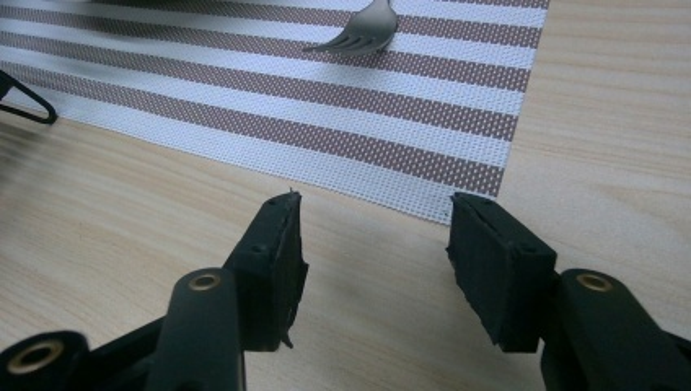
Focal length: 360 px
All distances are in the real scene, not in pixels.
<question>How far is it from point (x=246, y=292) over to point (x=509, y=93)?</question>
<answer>~122 mm</answer>
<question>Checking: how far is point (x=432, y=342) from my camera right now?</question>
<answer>~107 mm</answer>
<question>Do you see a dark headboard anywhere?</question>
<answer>no</answer>
